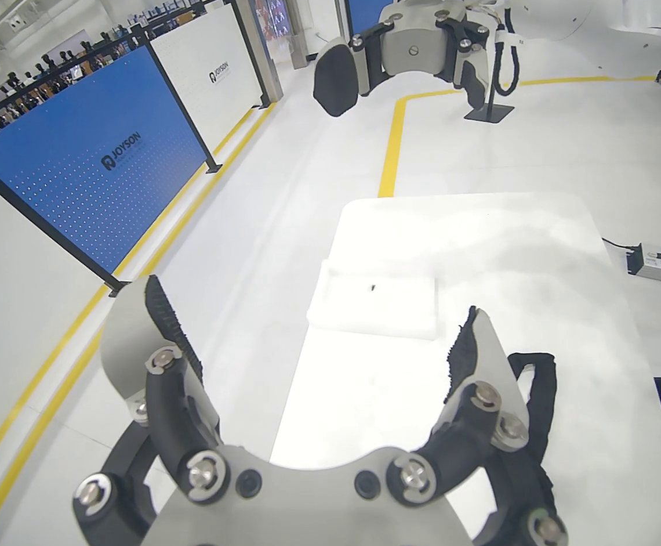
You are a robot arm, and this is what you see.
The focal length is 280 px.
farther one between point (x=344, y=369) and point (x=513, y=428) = point (x=344, y=369)
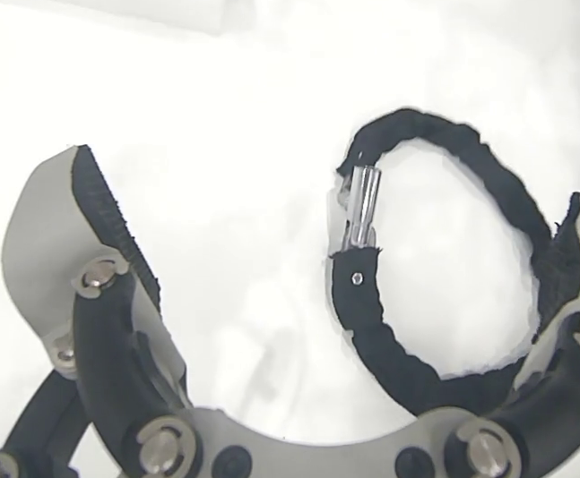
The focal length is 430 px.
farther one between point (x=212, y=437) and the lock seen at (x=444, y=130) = the lock seen at (x=444, y=130)
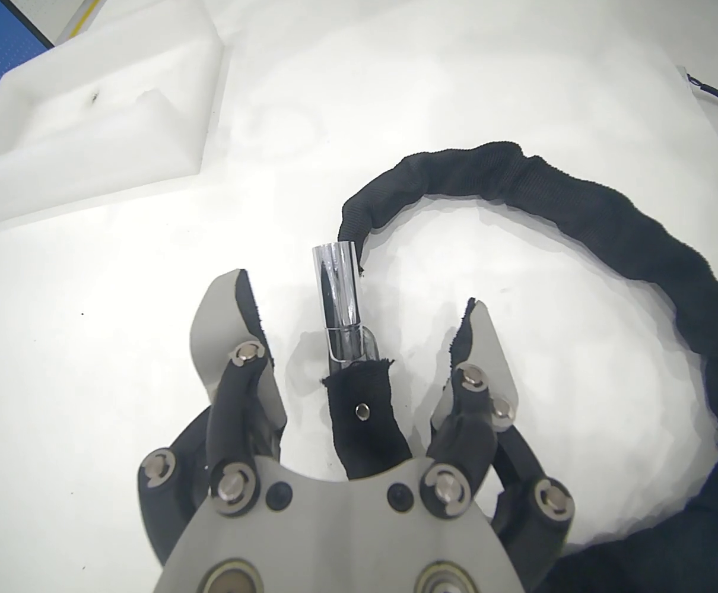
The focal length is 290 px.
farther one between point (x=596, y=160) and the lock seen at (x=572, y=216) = point (x=596, y=160)
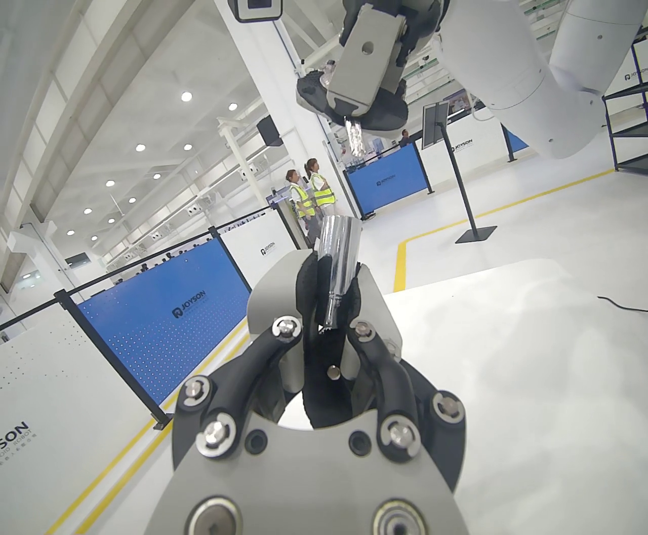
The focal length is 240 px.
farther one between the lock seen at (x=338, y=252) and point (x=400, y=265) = point (x=400, y=265)
